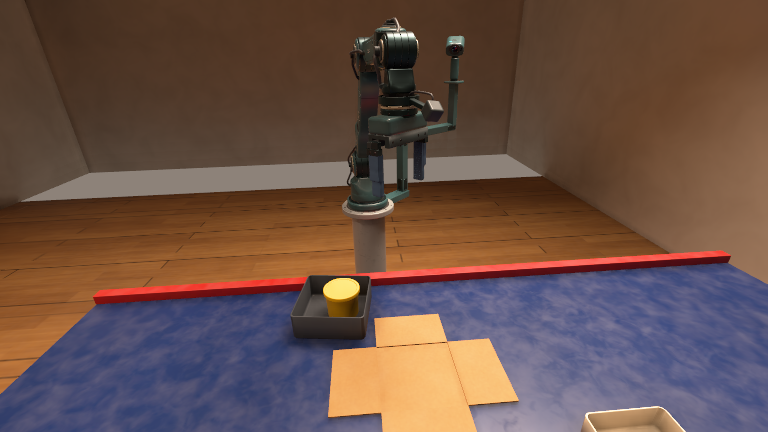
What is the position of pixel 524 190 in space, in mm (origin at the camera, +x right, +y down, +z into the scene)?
(1579, -287, 3931)

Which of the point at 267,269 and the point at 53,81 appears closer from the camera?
the point at 267,269

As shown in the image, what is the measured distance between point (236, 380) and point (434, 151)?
4961mm

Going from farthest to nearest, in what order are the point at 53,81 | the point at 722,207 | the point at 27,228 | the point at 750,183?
the point at 53,81 → the point at 27,228 → the point at 722,207 → the point at 750,183

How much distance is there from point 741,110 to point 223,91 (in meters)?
5.207

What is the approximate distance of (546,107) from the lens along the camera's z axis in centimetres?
421.2

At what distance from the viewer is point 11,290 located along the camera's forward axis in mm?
2390

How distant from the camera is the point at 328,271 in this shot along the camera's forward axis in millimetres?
2504

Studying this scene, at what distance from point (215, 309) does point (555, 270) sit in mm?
900

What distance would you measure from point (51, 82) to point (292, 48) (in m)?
3.132

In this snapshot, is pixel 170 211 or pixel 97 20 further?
pixel 97 20

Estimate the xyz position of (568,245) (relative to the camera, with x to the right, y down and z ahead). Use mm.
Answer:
(1455, 233, 2758)

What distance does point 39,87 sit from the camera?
4.353 meters

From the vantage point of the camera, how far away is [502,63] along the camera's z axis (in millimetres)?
4909

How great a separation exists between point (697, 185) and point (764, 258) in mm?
587

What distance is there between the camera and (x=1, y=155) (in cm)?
384.7

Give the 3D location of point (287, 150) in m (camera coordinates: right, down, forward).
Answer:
(-1.426, -0.968, 5.168)

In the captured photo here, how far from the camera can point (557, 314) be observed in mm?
818

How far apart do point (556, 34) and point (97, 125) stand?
19.738 feet

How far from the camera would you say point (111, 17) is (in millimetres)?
4350

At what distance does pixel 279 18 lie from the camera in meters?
4.489

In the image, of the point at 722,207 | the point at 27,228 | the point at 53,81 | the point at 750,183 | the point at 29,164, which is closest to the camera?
the point at 750,183

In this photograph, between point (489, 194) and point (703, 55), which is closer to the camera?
point (703, 55)
